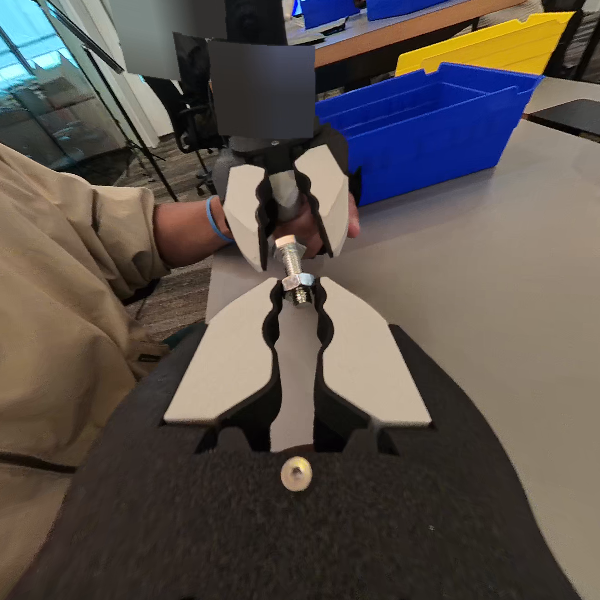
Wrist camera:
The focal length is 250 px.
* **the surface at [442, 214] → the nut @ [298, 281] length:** 30.2 centimeters.
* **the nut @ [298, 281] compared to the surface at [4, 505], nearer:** The nut @ [298, 281].
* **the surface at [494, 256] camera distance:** 26.9 centimeters.
